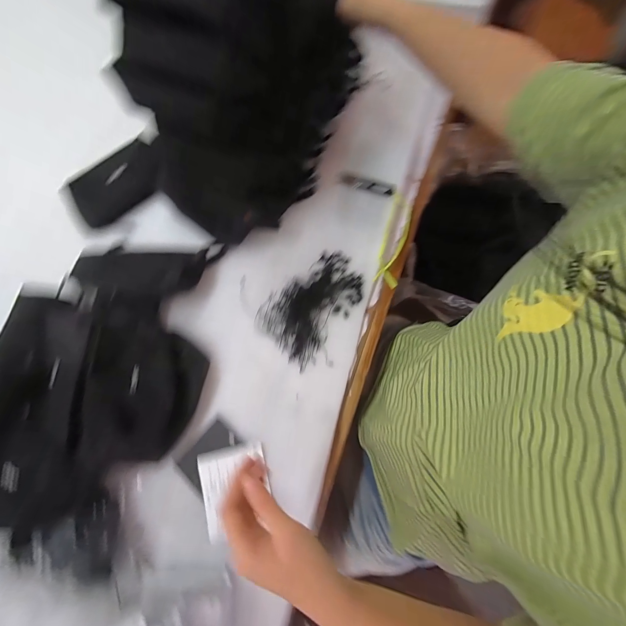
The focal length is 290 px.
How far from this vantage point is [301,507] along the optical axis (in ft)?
1.187

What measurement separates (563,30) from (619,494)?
1602mm

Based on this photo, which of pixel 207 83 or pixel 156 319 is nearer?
pixel 207 83

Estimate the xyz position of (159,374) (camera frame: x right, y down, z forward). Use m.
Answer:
(-0.219, 0.087, 0.416)

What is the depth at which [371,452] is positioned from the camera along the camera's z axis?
430 mm

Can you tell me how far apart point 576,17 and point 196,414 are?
1.712 m

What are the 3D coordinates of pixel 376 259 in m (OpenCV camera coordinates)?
(0.105, -0.088, 0.487)

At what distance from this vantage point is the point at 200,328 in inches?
18.16

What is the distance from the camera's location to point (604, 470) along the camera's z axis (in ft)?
0.595

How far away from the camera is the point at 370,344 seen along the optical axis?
47.1cm

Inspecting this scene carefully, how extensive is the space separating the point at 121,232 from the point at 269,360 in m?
0.332

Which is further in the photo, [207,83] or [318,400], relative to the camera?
[318,400]

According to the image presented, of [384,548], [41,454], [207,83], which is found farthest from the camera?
[384,548]

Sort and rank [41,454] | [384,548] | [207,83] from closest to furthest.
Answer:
[207,83] → [41,454] → [384,548]

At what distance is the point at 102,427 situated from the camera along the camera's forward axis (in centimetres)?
35.7

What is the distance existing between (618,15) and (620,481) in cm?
168.8

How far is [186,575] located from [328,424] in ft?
0.836

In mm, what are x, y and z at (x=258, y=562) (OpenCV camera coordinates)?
(-45, 205, 240)

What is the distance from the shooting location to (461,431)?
0.305m

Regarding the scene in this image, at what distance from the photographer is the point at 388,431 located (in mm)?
392

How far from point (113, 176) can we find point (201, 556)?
1.936ft

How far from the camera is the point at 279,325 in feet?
1.495
